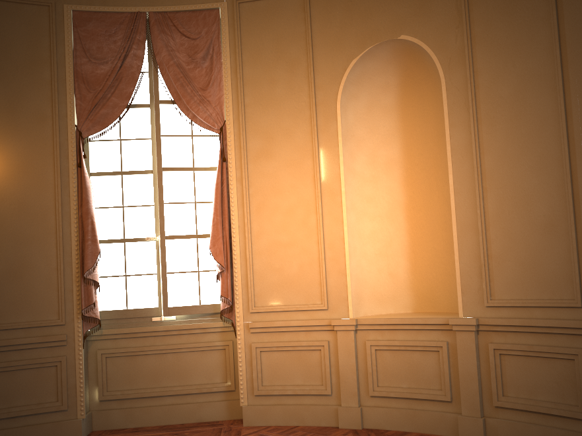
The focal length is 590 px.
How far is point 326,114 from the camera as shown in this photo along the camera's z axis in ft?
16.5

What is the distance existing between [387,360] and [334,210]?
4.31 ft

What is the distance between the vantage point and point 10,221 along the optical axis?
16.3 feet

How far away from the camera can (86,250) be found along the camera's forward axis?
4.97 meters

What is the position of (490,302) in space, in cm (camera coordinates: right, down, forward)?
(143, 61, 414)

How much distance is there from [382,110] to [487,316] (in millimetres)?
2060

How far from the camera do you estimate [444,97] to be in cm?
446

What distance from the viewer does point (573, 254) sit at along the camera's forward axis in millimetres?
3671

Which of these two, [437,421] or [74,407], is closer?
[437,421]

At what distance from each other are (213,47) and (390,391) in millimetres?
3371

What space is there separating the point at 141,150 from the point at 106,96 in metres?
0.55

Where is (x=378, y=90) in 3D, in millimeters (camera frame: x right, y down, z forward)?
(776, -1128, 5174)

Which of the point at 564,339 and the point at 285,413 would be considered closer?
the point at 564,339

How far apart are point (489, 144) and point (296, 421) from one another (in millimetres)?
2739

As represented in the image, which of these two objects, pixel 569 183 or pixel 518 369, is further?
pixel 518 369

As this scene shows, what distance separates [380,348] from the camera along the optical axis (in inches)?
184

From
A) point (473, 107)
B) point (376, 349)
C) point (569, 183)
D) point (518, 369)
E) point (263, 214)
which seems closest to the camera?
point (569, 183)

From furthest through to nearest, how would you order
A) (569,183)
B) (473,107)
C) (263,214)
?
(263,214) → (473,107) → (569,183)

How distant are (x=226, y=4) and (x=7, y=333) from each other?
3397 millimetres

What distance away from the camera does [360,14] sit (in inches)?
195

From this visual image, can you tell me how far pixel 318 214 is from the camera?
4.98 metres

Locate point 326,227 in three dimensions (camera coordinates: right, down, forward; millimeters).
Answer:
(303, 79, 4963)

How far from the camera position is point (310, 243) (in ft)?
16.4
